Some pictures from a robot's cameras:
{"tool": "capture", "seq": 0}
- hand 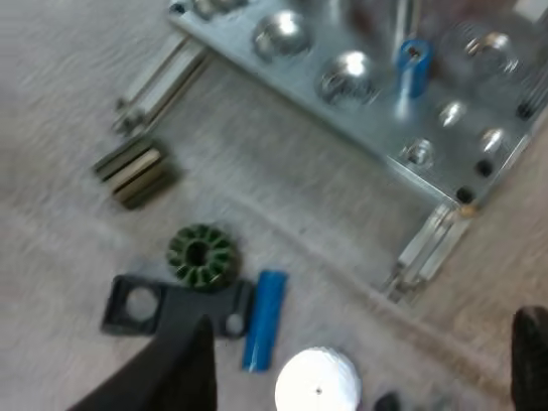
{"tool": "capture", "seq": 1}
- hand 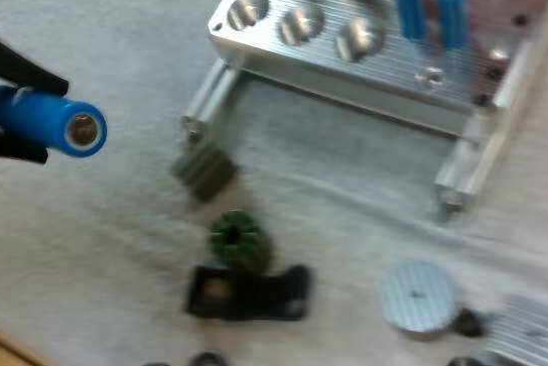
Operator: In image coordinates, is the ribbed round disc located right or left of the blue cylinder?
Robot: right
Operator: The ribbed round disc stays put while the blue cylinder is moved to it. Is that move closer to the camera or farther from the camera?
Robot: farther
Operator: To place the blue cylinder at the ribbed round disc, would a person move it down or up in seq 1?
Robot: down
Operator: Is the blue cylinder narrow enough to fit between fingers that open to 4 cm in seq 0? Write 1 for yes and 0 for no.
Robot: 1
